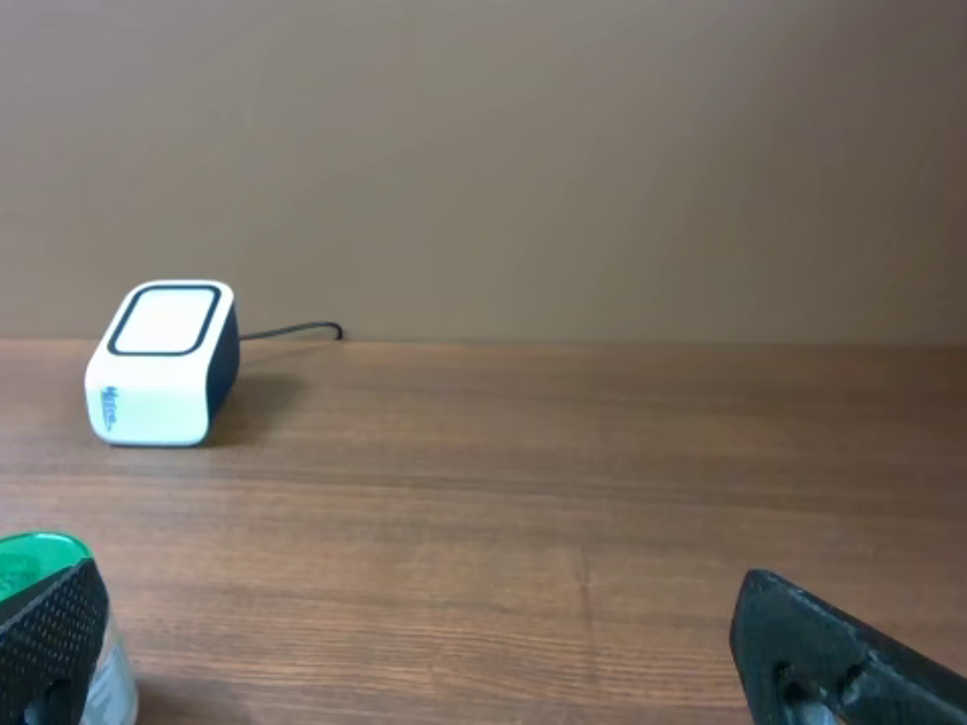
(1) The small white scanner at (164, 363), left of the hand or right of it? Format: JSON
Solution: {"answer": "left"}
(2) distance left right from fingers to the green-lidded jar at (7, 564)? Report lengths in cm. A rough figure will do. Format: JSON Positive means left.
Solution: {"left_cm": 16}
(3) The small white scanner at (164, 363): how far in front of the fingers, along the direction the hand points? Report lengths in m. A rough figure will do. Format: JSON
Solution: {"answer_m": 0.35}
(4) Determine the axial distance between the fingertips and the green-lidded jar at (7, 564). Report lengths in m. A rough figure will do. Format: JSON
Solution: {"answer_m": 0.12}
